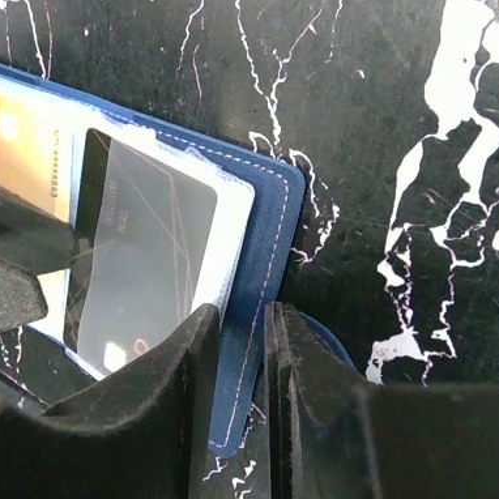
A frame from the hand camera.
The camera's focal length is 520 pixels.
Fingertips to the card holder at x=264, y=217: how far, in centimeters? Round it. Leave out the unit.
3

